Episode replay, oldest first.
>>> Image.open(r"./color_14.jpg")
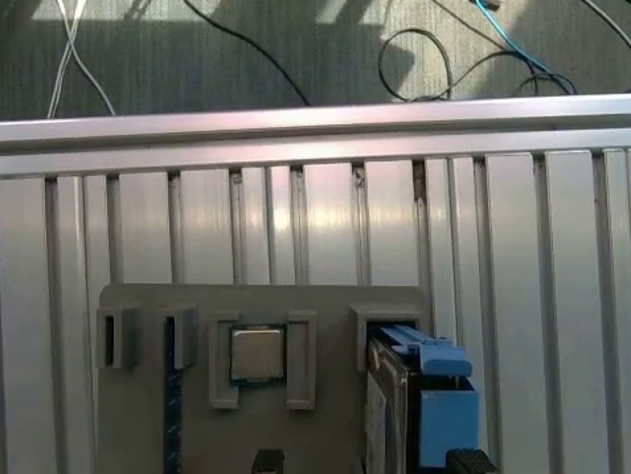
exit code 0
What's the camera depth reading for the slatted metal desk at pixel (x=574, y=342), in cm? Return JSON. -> {"answer_cm": 33.4}
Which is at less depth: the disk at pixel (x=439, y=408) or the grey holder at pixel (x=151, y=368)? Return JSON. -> {"answer": "disk"}
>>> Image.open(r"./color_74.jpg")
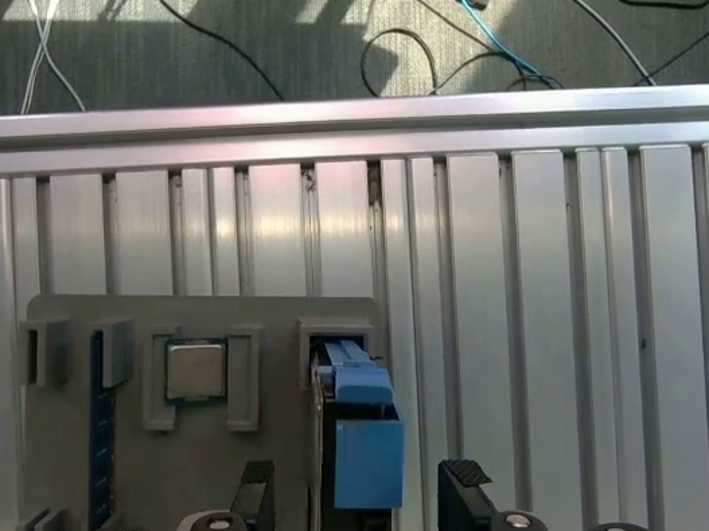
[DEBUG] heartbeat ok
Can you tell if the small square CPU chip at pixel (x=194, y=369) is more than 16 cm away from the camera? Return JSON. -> {"answer": true}
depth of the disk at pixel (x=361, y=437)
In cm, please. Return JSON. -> {"answer_cm": 15.9}
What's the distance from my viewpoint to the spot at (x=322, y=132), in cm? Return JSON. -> {"answer_cm": 32.4}
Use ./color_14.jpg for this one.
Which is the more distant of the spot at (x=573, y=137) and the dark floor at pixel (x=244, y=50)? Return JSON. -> {"answer": "dark floor at pixel (x=244, y=50)"}
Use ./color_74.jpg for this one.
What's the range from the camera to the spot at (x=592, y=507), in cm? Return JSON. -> {"answer_cm": 32.5}
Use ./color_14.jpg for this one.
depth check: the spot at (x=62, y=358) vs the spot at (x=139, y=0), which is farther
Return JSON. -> {"answer": "spot at (x=139, y=0)"}
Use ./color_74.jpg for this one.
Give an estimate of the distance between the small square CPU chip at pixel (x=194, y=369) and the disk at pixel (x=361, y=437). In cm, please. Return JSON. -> {"answer_cm": 16.2}
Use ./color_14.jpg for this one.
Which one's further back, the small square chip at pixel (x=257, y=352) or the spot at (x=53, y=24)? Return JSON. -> {"answer": "spot at (x=53, y=24)"}
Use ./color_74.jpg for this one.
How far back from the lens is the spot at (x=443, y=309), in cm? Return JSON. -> {"answer_cm": 32.6}
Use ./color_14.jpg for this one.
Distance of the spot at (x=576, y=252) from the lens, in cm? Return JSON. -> {"answer_cm": 33.9}
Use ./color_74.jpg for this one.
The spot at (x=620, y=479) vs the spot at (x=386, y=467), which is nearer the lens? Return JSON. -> {"answer": "spot at (x=386, y=467)"}
